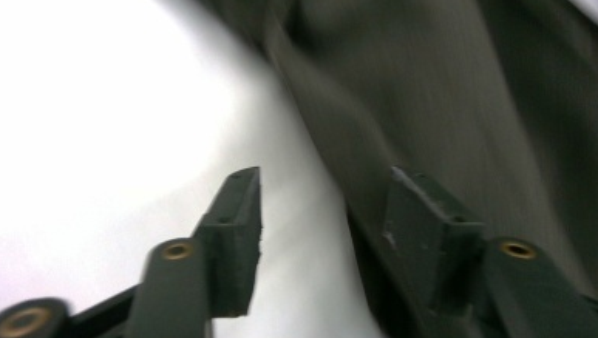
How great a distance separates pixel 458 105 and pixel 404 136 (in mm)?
30

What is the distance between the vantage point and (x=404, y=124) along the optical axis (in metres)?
0.160

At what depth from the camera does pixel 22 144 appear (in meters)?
0.153

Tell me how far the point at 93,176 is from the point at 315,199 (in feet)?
0.373

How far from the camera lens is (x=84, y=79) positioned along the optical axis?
172 mm

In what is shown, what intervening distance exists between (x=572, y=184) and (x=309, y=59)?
0.556ft

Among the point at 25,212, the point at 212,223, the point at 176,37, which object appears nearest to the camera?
the point at 212,223

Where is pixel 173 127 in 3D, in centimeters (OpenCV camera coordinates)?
(-6.7, -2.2, 17.9)

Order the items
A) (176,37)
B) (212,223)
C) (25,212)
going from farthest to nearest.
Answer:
(176,37)
(25,212)
(212,223)

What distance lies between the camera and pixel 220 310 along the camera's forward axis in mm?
77

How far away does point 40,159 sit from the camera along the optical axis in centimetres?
15.3

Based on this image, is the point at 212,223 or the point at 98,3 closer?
the point at 212,223

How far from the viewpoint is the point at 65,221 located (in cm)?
14.9

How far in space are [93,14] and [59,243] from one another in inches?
4.90

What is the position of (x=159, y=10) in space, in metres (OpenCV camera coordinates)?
(-0.083, -0.095, 0.199)

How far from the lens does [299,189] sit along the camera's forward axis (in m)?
0.191

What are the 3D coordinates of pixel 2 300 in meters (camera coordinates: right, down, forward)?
(-0.117, 0.052, 0.132)

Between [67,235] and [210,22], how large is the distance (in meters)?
0.143

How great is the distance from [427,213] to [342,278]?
0.116m

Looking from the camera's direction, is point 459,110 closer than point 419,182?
No

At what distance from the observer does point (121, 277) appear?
149 millimetres

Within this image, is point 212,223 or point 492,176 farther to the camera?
point 492,176

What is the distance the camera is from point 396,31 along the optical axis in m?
0.164
